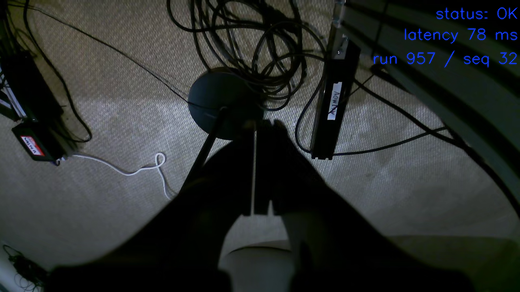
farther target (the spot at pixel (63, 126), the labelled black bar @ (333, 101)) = The spot at pixel (63, 126).
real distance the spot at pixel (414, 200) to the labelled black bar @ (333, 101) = 52.5 centimeters.
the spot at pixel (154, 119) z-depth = 74.6 centimeters.
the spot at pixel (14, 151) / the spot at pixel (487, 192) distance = 179.8 centimeters.
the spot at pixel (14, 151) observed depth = 87.0 centimeters.
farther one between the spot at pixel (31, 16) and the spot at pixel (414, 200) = The spot at pixel (414, 200).
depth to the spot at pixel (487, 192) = 76.0 centimeters.
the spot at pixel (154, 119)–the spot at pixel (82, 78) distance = 24.2 centimeters.
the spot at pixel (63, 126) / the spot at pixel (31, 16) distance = 36.7 centimeters.
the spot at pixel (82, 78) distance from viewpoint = 68.5 centimeters.
